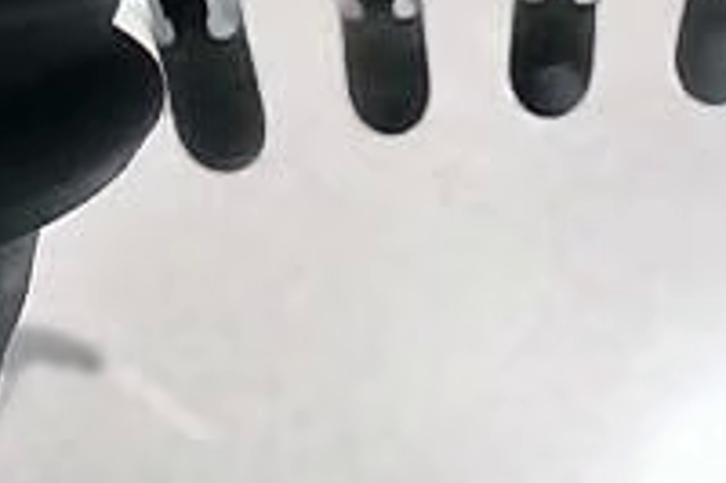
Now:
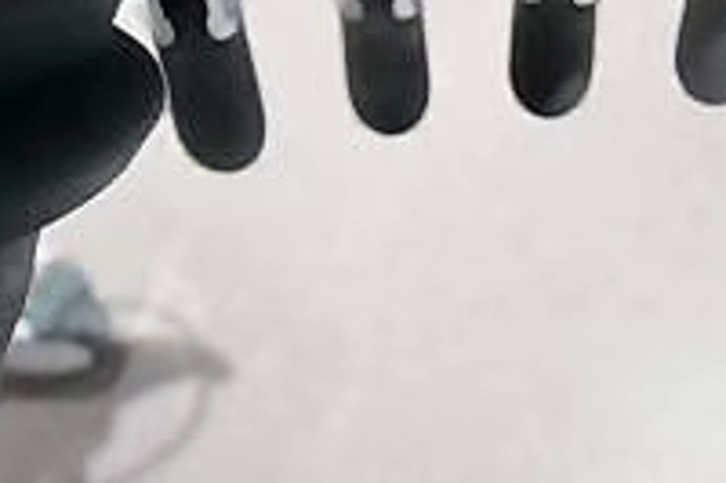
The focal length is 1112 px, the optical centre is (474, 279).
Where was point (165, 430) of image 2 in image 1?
out of view
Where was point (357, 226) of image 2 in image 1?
out of view
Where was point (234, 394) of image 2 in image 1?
out of view
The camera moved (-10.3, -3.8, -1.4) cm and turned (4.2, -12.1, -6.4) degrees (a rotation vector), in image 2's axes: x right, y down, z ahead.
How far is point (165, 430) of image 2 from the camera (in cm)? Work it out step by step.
Same point in image 1: out of view, so can't triangulate
Depth ≈ 65.1 cm
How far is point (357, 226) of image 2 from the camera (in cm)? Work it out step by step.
Same point in image 1: out of view, so can't triangulate
Depth ≈ 66.4 cm
